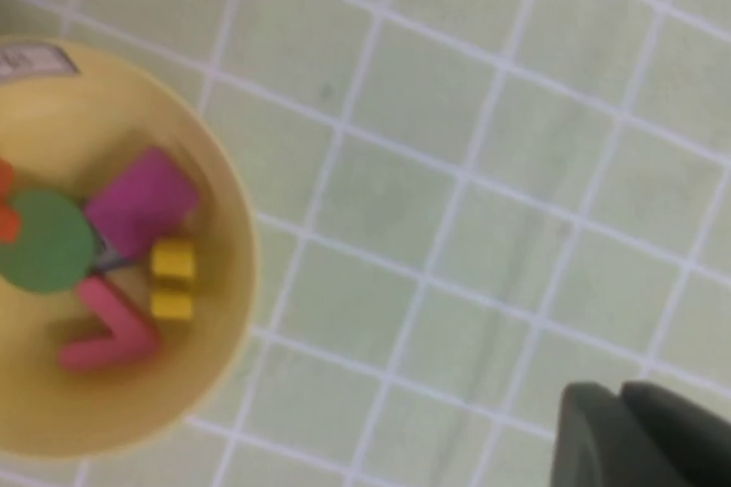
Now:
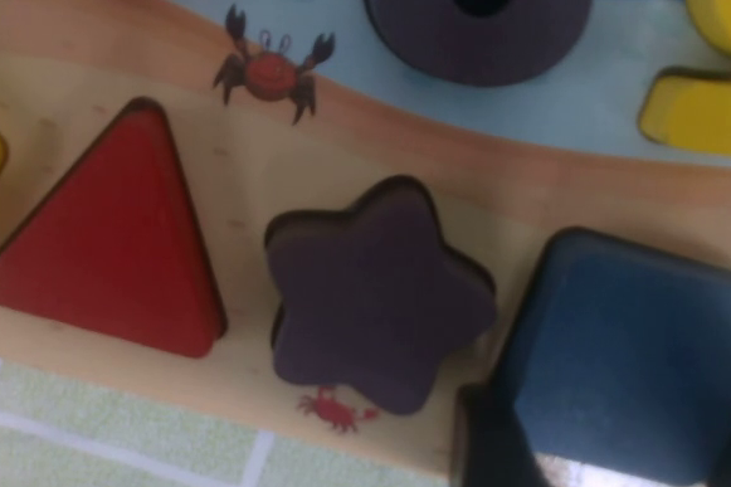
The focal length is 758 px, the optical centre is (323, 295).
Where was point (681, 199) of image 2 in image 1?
out of view
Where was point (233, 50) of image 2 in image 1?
out of view
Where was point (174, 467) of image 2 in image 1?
out of view
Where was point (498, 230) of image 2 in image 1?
out of view
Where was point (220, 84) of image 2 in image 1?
out of view
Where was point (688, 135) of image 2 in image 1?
out of view
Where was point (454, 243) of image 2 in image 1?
out of view
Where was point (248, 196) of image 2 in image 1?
out of view
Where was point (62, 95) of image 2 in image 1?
out of view
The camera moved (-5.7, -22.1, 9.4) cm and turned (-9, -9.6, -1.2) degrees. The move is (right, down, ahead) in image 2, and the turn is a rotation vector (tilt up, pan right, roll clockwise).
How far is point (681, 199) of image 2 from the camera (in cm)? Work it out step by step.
Match in image 1: out of view, so can't triangulate
Depth ≈ 10.4 cm
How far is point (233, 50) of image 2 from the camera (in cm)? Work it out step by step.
Match in image 1: out of view, so can't triangulate
Depth ≈ 10.0 cm
